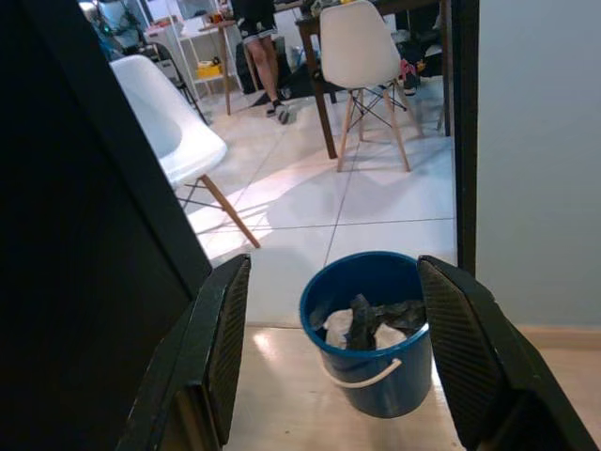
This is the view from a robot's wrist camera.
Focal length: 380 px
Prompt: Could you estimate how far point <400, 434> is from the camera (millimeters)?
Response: It's 744 millimeters away.

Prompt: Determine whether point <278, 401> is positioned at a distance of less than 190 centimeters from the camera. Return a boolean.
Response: true

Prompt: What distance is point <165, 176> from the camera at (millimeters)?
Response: Depth: 1058 millimeters.

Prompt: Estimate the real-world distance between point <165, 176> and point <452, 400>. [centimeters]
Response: Just about 106.9 centimeters.

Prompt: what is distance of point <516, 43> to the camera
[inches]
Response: It's 20.3 inches away.

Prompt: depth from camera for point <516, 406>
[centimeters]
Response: It's roughly 6.7 centimeters from the lens.

